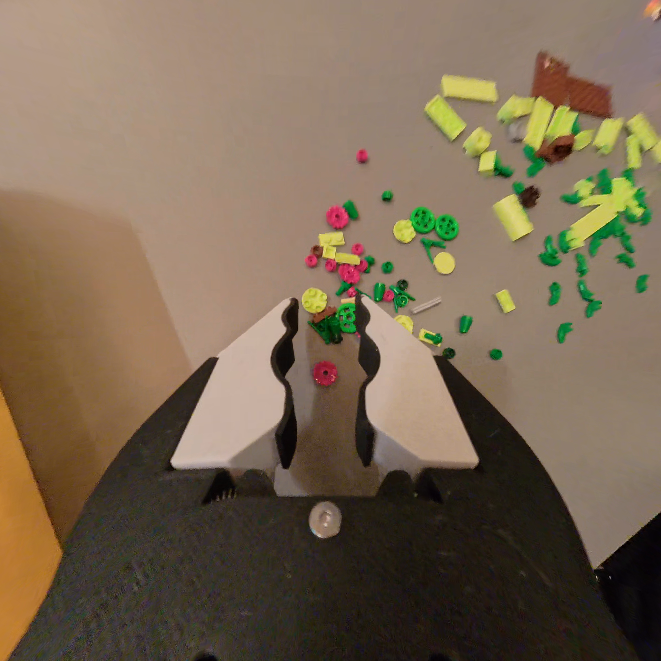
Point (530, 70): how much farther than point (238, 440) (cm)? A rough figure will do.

18 centimetres

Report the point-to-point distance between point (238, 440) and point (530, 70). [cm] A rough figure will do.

37 centimetres

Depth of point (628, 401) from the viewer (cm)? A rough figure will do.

22 centimetres

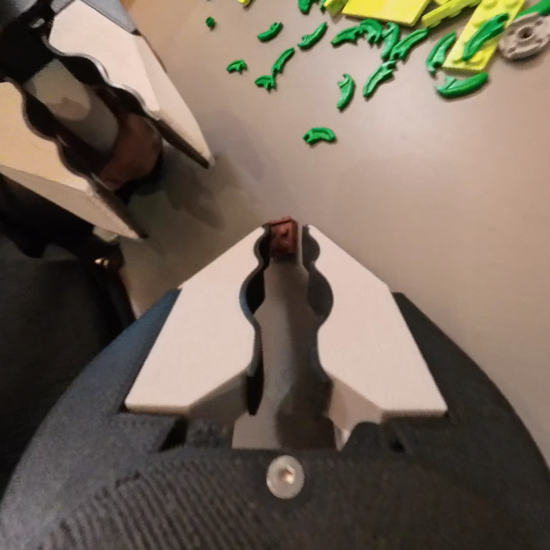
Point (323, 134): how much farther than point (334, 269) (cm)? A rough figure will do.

6 centimetres

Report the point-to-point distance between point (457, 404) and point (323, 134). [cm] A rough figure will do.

14 centimetres

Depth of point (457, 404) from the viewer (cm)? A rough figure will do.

6 centimetres

